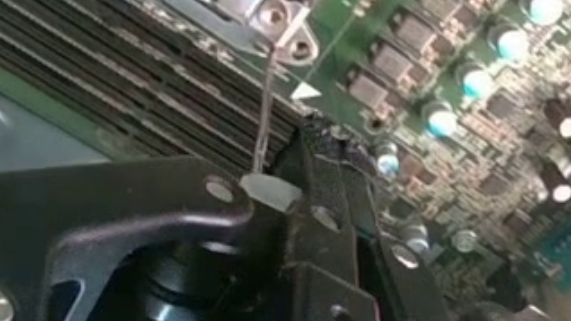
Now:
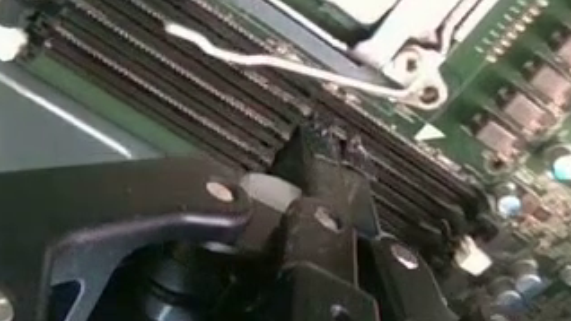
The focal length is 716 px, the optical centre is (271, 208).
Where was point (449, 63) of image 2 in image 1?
[316, 16]
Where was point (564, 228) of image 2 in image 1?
[450, 191]
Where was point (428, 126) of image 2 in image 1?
[303, 84]
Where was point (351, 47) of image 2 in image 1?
[214, 0]
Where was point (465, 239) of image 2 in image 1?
hidden
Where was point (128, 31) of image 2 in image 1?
out of view
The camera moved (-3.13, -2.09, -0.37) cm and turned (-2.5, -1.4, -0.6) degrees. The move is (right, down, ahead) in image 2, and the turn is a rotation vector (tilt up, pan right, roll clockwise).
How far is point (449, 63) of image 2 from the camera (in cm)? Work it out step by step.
Same point in image 1: (316, 16)
Lens distortion: small
Corrected for the turn = (316, 16) rotated by (2.5, 1.4, 0.6) degrees = (336, -18)
Shift in x = 336 − 449 = -113 px
Pixels from centre = 336 − 271 = 65 px
Depth = (focal length × move right − pixels from centre × move ahead) / shift = (716 × (-3.13) − 65 × (-0.37)) / (-113) = (-2241.08 − (-24.05)) / (-113) = -2217.03 / (-113) = 19.6 cm
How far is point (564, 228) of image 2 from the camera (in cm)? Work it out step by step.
Same point in image 1: (450, 191)
Lens distortion: small
Corrected for the turn = (450, 191) rotated by (2.5, 1.4, 0.6) degrees = (469, 161)
Shift in x = 469 − 564 = -95 px
Pixels from centre = 469 − 271 = 198 px
Depth = (focal length × move right − pixels from centre × move ahead) / shift = (716 × (-3.13) − 198 × (-0.37)) / (-95) = (-2241.08 − (-73.26)) / (-95) = -2167.82 / (-95) = 22.8 cm
